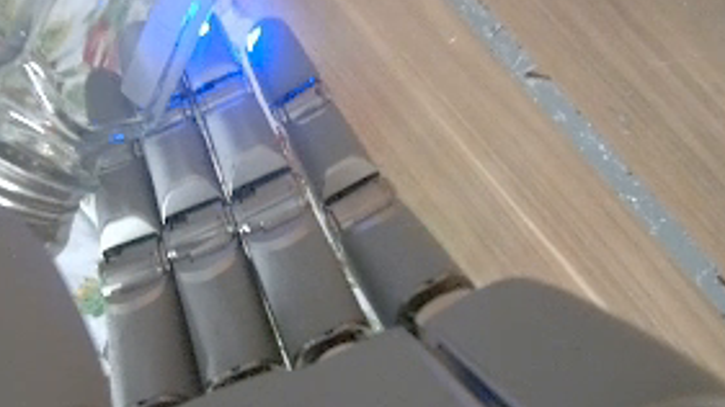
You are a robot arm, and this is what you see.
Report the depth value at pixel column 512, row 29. 26.5 centimeters
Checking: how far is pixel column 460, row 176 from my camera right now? 40.2 centimeters
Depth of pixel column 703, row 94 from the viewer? 21.7 centimeters
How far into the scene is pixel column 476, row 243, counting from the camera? 45.8 centimeters
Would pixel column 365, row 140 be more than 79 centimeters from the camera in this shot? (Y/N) N
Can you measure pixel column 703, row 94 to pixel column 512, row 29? 7.5 centimeters
